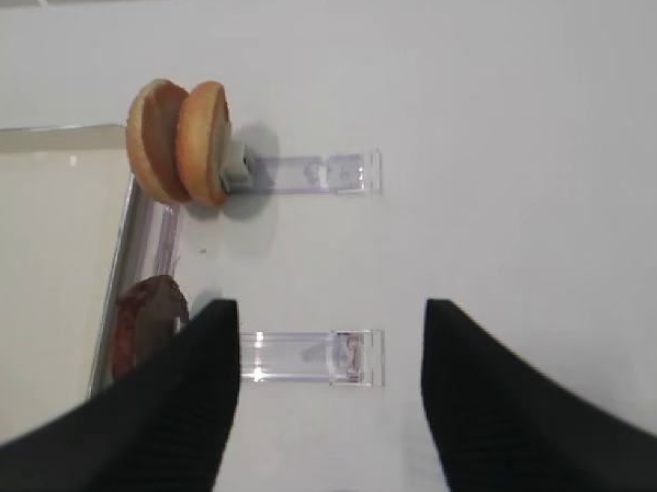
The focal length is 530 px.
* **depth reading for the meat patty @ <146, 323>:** 32.4 cm.
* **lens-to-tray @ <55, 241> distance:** 44.1 cm.
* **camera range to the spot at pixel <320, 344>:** 38.6 cm.
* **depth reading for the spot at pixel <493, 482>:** 7.9 cm.
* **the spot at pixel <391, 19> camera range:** 48.6 cm.
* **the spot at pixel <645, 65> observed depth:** 43.6 cm.
